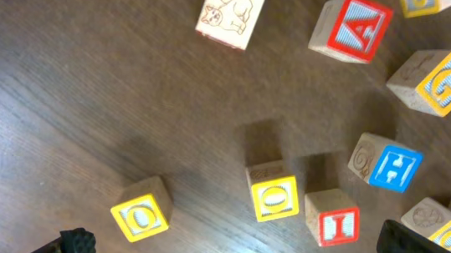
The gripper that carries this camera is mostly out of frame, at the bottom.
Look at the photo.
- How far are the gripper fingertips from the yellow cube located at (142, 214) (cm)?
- ~10.5cm
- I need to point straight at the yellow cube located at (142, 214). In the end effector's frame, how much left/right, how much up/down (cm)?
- left: 5.6cm / down: 4.9cm
